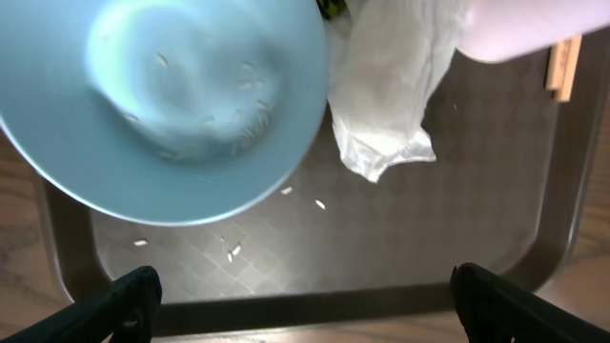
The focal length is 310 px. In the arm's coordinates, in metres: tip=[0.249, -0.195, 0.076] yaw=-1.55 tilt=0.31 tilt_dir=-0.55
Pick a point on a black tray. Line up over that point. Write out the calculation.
Black tray: at (353, 261)
Spot straight below the gripper: (280, 202)
Gap right in the picture ≈ 0.045 m
Gap up in the picture ≈ -0.040 m
Picture right, in the arm's axes = (cos(yaw), sin(yaw)) = (cos(-1.55), sin(-1.55)) = (0.021, -1.000)
Picture up, in the arm's axes = (-sin(yaw), cos(yaw)) = (1.000, 0.021)
Move = gap right · picture right + gap up · picture up = 0.045 · (0.021, -1.000) + (-0.040) · (1.000, 0.021) = (-0.039, -0.046) m
New position = tip + move = (0.249, -0.195) + (-0.039, -0.046) = (0.210, -0.241) m
Length of the move = √((-0.039)² + (-0.046)²) = 0.060 m
Lined up before the move (within 0.02 m)? 0.060 ≥ 0.02, so no
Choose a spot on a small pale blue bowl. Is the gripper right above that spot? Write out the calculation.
Small pale blue bowl: at (164, 90)
Spot straight below the gripper: (280, 202)
Gap right in the picture ≈ -0.058 m
Gap up in the picture ≈ 0.060 m
Picture right, in the arm's axes = (cos(yaw), sin(yaw)) = (cos(-1.55), sin(-1.55)) = (0.021, -1.000)
Picture up, in the arm's axes = (-sin(yaw), cos(yaw)) = (1.000, 0.021)
Move = gap right · picture right + gap up · picture up = -0.058 · (0.021, -1.000) + 0.060 · (1.000, 0.021) = (0.059, 0.059) m
New position = tip + move = (0.249, -0.195) + (0.059, 0.059) = (0.308, -0.136) m
Length of the move = √(0.059² + 0.059²) = 0.083 m
Lined up (within 0.02 m)? 0.083 ≥ 0.02, so no
